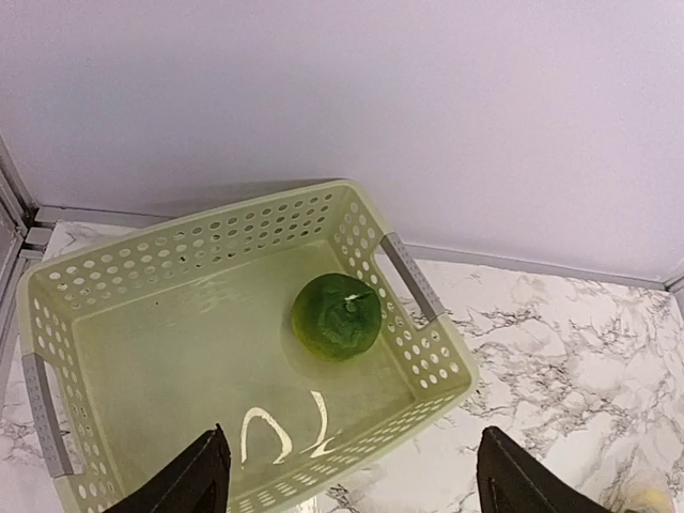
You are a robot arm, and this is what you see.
Distance from the claw tips to the light green lattice basket at (422, 353) is estimated at 0.21 m.
Only counting the approach direction, the single round green fruit at (337, 315) is forward of the fingertip plane by 0.17 m.
With respect to the fingers, the single round green fruit at (337, 315) is located on the left.
